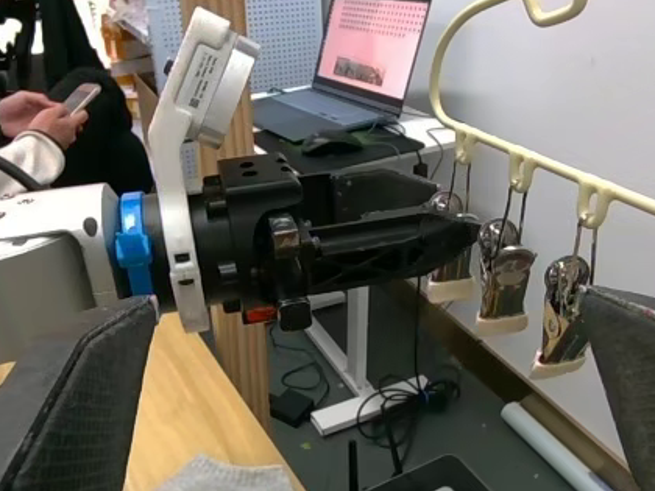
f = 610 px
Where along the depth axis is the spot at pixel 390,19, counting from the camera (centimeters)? 123.9 cm
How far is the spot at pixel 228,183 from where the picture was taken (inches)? 8.9 in
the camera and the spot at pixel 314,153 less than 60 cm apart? no
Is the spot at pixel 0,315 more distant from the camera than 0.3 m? no
